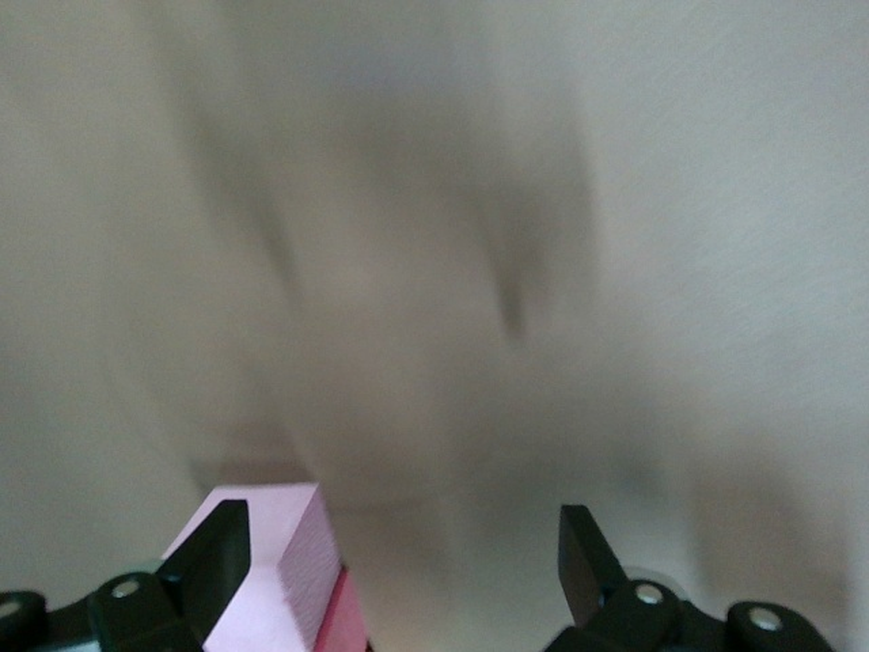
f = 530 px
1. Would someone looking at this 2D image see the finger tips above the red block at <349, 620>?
yes
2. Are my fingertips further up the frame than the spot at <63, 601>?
yes
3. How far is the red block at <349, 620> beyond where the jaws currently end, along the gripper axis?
12.1 cm
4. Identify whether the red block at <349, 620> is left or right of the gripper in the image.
left
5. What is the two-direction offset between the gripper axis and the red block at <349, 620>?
left 4.0 cm, down 11.1 cm
